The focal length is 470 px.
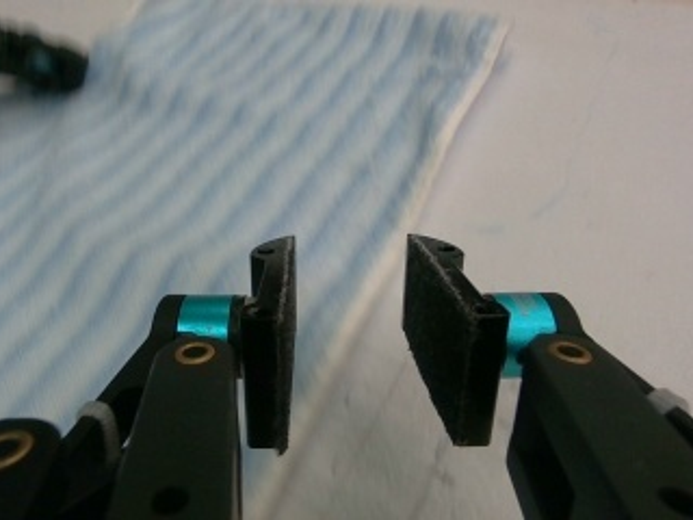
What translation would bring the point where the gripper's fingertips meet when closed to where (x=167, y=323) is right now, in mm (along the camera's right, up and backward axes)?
(-29, -5, 34)

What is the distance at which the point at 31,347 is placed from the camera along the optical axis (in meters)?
0.15

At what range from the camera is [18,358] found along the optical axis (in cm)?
15.3

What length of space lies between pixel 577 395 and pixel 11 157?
266 mm

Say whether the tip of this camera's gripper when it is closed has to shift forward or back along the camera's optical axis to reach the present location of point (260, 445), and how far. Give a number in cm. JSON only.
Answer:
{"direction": "back", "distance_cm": 3.2}

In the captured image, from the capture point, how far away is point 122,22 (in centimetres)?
30.8

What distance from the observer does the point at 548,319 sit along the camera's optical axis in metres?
0.08

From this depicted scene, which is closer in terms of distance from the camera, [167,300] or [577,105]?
[167,300]

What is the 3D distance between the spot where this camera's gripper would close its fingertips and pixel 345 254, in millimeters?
62

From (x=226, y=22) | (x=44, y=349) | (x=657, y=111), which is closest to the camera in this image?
(x=44, y=349)

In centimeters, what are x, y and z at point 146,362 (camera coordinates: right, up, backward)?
(-3.2, -1.6, -7.3)

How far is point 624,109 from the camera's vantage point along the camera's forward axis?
21.5 cm

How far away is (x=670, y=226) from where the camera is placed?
17.4cm

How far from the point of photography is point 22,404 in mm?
142

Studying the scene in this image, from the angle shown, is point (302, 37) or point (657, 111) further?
point (302, 37)

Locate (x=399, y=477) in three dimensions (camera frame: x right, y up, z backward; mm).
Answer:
(14, -58, -127)

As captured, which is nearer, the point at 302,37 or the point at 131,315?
the point at 131,315

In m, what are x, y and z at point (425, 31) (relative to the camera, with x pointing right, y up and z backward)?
(0.044, 0.128, -0.268)

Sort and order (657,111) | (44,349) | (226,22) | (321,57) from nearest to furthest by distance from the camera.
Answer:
(44,349)
(657,111)
(321,57)
(226,22)

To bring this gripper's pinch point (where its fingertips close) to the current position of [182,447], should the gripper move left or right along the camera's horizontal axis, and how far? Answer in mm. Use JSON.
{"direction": "left", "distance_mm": 17}

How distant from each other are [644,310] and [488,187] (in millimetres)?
68

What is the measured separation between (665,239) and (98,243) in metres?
0.21

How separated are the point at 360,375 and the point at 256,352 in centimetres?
7.5

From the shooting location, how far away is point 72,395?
0.14 m

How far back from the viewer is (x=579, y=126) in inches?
8.25
